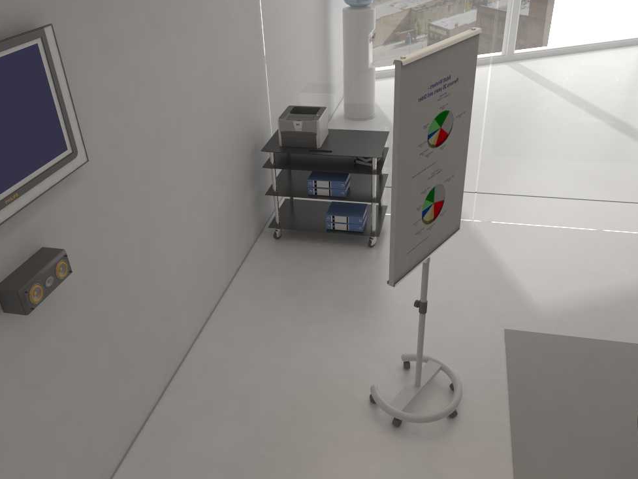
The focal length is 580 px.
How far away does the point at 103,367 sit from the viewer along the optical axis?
9.71ft

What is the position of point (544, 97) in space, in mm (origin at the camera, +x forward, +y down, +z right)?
(4622, -1133, 1793)

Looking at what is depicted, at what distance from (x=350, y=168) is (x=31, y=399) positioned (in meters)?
2.99

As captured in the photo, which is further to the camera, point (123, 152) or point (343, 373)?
point (343, 373)

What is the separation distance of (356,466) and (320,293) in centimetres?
157

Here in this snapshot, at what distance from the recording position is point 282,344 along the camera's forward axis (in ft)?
13.1

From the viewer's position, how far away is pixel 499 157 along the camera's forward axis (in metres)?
4.96

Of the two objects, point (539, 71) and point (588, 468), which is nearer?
point (588, 468)

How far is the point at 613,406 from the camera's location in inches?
134

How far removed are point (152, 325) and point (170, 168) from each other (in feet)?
3.10

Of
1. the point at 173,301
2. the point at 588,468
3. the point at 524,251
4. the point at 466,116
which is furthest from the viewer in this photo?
the point at 524,251

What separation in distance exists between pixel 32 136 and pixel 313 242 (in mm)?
3081

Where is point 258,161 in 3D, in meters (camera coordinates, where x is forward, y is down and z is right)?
(5.07, -0.69, -0.53)

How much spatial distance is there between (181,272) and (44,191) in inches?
58.5

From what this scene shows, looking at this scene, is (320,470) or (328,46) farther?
(328,46)

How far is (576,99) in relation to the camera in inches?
180

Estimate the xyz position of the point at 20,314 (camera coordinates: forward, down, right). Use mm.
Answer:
(2229, 290, -1151)

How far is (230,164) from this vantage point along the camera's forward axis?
14.6 feet

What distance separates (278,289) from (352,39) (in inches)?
83.2

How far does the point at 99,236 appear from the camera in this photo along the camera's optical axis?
9.29 ft

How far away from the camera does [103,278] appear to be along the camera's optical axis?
9.49 feet

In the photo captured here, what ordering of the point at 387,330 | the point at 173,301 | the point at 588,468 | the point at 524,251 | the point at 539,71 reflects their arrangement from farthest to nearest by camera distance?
the point at 524,251 > the point at 539,71 > the point at 387,330 > the point at 173,301 > the point at 588,468

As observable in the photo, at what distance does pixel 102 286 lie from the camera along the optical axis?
114 inches
